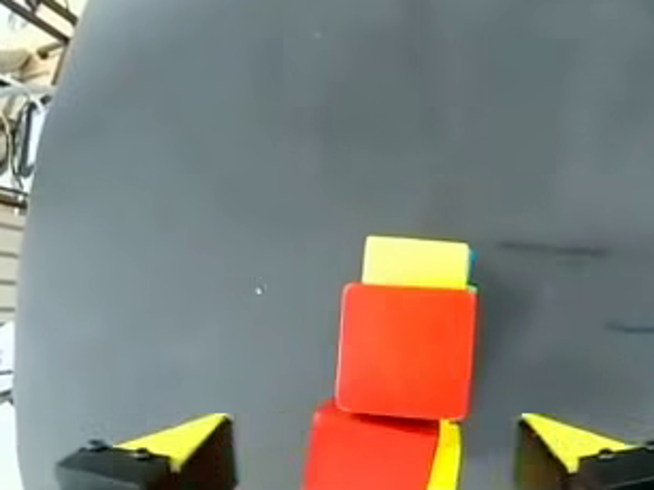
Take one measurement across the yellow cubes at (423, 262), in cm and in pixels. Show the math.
Actual size ≈ 3.2 cm
Edge pixels: (362, 259), (470, 266)
Apparent size = √((470 - 362)² + (266 - 259)²) = 108 px
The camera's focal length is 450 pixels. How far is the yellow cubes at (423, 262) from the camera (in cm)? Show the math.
Depth = focal length × actual size / apparent size = 450 × 3.2 / 108 = 13.3 cm
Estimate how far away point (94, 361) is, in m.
0.24
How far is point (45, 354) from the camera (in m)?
0.25
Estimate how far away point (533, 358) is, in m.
0.21
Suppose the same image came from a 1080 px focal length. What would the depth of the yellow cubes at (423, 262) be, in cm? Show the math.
Depth = focal length × actual size / apparent size = 1080 × 3.2 / 108 = 32.0 cm
